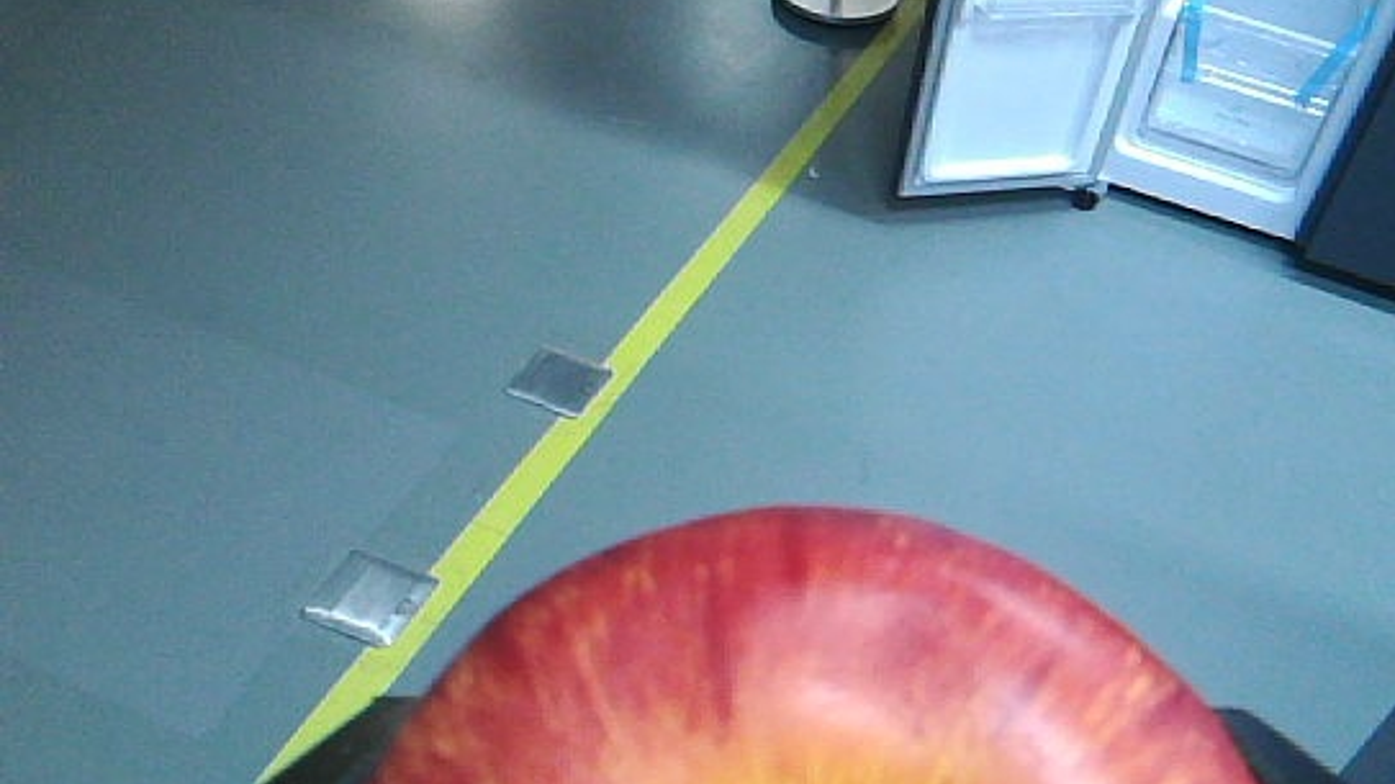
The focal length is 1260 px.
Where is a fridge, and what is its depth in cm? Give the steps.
Pixel: (1185, 55)
Endpoints: (927, 22), (1376, 71)
Size in the image = sqrt((1376 - 927)^2 + (71 - 22)^2) = 452 px
True size: about 74.3 cm
Depth = focal length * true size / size in the image = 1260 * 74.3 / 452 = 207.1 cm
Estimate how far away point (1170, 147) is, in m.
2.313
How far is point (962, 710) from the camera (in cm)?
9.1
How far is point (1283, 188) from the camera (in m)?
2.255
